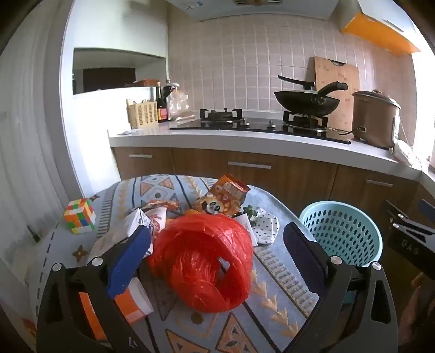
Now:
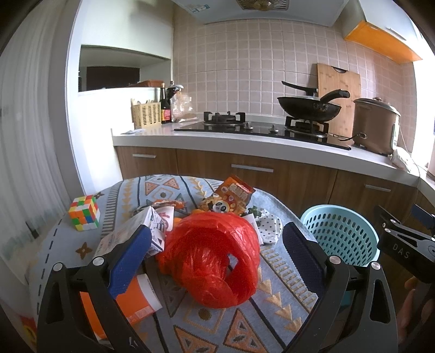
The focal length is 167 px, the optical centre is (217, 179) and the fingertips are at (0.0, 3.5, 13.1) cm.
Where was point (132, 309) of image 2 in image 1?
[124, 312]
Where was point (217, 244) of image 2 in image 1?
[206, 247]
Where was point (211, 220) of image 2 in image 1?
[198, 223]
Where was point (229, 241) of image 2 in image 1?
[218, 245]
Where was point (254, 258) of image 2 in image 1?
[245, 261]
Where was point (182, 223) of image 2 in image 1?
[169, 227]
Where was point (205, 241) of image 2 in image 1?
[194, 244]
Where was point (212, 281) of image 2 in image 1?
[201, 286]
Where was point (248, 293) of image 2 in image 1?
[241, 297]
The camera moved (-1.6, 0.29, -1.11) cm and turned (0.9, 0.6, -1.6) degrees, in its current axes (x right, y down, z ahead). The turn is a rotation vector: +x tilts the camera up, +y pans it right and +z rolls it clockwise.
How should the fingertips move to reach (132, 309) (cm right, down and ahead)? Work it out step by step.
In image 1: (124, 312)
Lens distortion: too large to triangulate
Depth by eye ≈ 12.6 cm
Right of the camera ≈ -9.5 cm
Down from the camera ≈ 14.4 cm
From the fingertips = (right, down, depth) − fingertips = (-9.5, 14.4, 12.6) − (0.0, 3.5, 13.1) = (-9.5, 10.9, -0.5) cm
Between the fingers? no
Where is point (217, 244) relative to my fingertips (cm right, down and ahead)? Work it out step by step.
In image 1: (206, 247)
Lens distortion: small
With the camera's turn undone = (206, 247) rotated by (-0.9, -0.6, 1.6) degrees = (202, 250)
Disparity in x = 202 − 217 = -15 px
Pixels from centre = 202 − 217 = -15 px
Depth = (focal length × move right − pixels from centre × move ahead) / disparity = (167 × (-1.6) − (-15) × (-1.11)) / (-15) = (-267.2 − 16.65) / (-15) = -283.85 / (-15) = 18.9 cm
Right of the camera ≈ -0.1 cm
Down from the camera ≈ 7.7 cm
From the fingertips = (right, down, depth) − fingertips = (-0.1, 7.7, 18.9) − (0.0, 3.5, 13.1) = (-0.1, 4.2, 5.8) cm
Between the fingers? no
